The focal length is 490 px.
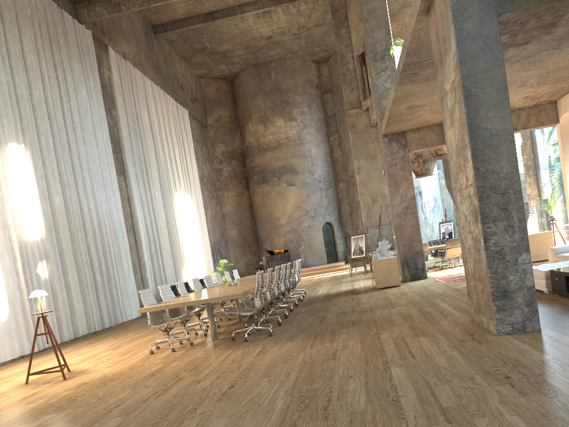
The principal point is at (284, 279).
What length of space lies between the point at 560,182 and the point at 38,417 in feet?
94.6

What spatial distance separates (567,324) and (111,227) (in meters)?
11.9

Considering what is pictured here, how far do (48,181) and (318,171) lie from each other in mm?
17529

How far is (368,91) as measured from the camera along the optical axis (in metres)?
20.3

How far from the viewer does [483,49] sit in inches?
197

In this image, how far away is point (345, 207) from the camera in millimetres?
28015

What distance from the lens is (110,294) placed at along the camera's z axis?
43.7 ft

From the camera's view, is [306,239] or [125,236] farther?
[306,239]

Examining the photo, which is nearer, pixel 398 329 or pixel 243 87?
pixel 398 329

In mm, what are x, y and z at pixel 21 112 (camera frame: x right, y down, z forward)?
(-5731, -3655, 10658)

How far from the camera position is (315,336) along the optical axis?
691 cm

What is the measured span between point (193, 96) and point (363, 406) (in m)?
24.4

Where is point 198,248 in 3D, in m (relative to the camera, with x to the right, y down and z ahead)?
(-3.80, -1.35, 21.48)

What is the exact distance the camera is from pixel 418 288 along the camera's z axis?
1076 centimetres

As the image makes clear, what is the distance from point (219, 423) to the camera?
12.4ft

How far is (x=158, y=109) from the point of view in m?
19.2

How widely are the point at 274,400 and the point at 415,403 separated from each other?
1217 mm

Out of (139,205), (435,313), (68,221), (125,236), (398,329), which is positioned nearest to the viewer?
(398,329)

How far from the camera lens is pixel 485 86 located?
502 cm

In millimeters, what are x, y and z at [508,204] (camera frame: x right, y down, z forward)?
(2323, -781, 5072)

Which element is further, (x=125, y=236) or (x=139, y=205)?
(x=139, y=205)

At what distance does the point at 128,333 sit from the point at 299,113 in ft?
61.2

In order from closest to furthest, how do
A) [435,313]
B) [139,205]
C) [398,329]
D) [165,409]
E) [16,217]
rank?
[165,409]
[398,329]
[435,313]
[16,217]
[139,205]
